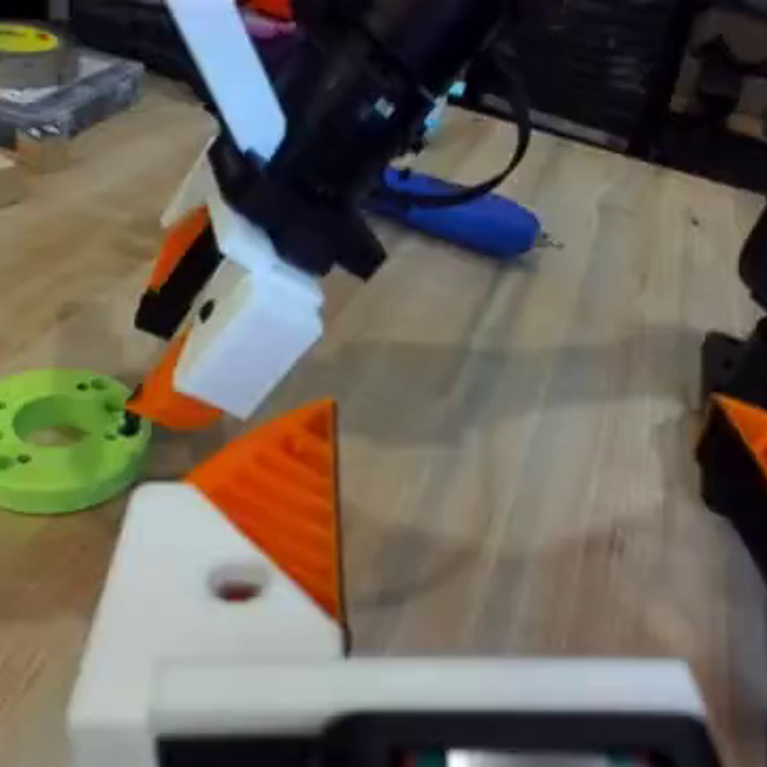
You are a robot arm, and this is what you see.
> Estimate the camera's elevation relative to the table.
276 mm
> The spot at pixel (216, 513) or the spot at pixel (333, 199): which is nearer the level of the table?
the spot at pixel (333, 199)
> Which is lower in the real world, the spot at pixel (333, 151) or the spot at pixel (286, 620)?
the spot at pixel (333, 151)
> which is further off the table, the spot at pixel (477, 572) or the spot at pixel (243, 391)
the spot at pixel (243, 391)
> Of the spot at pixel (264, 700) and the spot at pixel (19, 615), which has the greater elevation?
the spot at pixel (264, 700)
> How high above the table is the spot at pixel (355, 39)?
208 mm
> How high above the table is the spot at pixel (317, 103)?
186 mm
